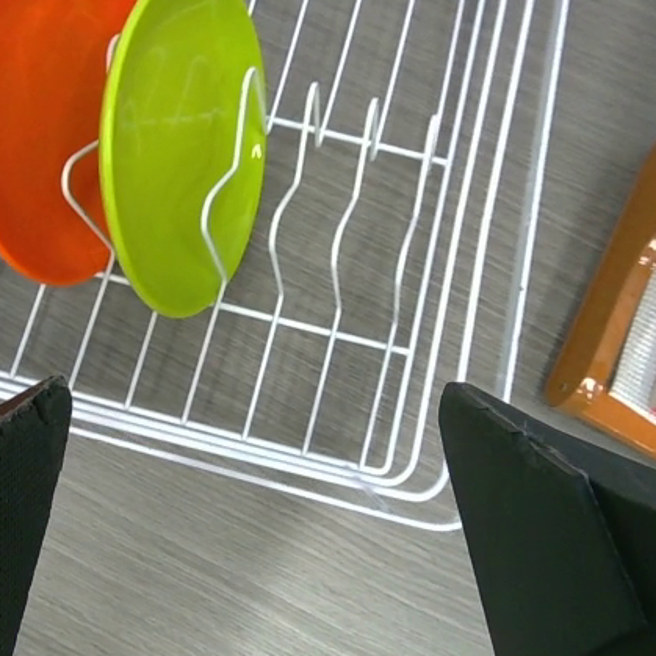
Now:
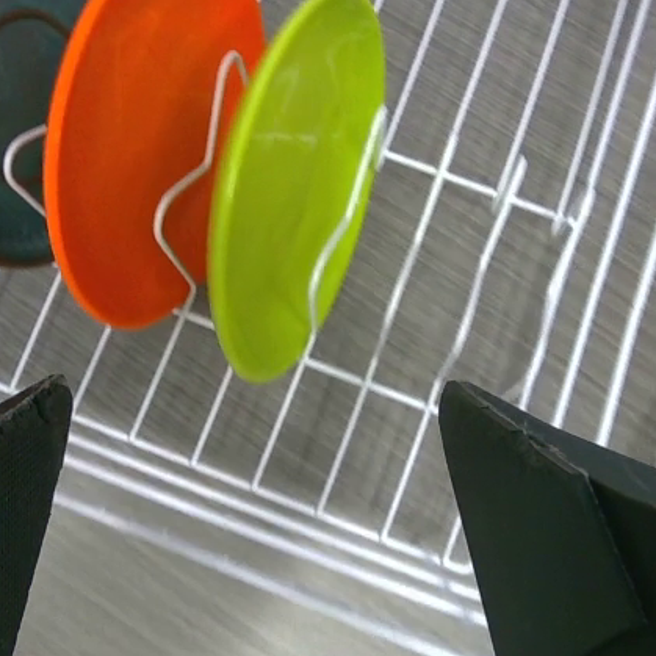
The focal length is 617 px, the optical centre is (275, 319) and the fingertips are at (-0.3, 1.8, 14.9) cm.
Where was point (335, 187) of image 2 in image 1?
[222, 143]
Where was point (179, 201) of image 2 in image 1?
[85, 169]
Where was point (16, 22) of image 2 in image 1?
out of view
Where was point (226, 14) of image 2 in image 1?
[107, 3]
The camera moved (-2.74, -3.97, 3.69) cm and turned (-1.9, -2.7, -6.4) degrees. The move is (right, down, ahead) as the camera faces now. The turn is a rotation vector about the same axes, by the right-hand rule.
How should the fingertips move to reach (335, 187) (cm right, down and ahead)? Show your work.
Same point in image 1: (222, 143)
Lens distortion: small
With the camera's turn undone = (222, 143) rotated by (1.9, 2.7, 6.4) degrees = (272, 118)
Shift in y = 118 - 187 = -69 px
Pixels from centre = 118 - 319 = -201 px
Depth = (focal length * move down - pixels from centre * move ahead) / shift = (617 * (-3.97) - (-201) * 3.69) / (-69) = (-2449.49 - (-741.69)) / (-69) = -1707.8 / (-69) = 24.8 cm
Right of the camera = (x - centre x) * depth / focal length = (335 - 275) * 24.8 / 617 = 2.4 cm
Down from the camera = (y - centre y) * depth / focal length = (187 - 319) * 24.8 / 617 = -5.3 cm
From the fingertips = (right, down, depth) - fingertips = (2.4, -5.3, 24.8) - (-0.3, 1.8, 14.9) = (2.7, -7.1, 9.9) cm
Would closing now pinch that exact spot? no
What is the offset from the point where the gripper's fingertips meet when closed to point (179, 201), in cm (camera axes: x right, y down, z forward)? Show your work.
Same point in image 1: (85, 169)
Lens distortion: small
With the camera's turn undone = (85, 169) rotated by (1.9, 2.7, 6.4) degrees = (134, 131)
Shift in y = 131 - 201 = -70 px
Pixels from centre = 131 - 319 = -188 px
Depth = (focal length * move down - pixels from centre * move ahead) / shift = (617 * (-3.97) - (-188) * 3.69) / (-70) = (-2449.49 - (-693.72)) / (-70) = -1755.77 / (-70) = 25.1 cm
Right of the camera = (x - centre x) * depth / focal length = (179 - 275) * 25.1 / 617 = -3.9 cm
Down from the camera = (y - centre y) * depth / focal length = (201 - 319) * 25.1 / 617 = -4.8 cm
From the fingertips = (right, down, depth) - fingertips = (-3.9, -4.8, 25.1) - (-0.3, 1.8, 14.9) = (-3.6, -6.6, 10.2) cm
Would closing now pinch that exact spot? no
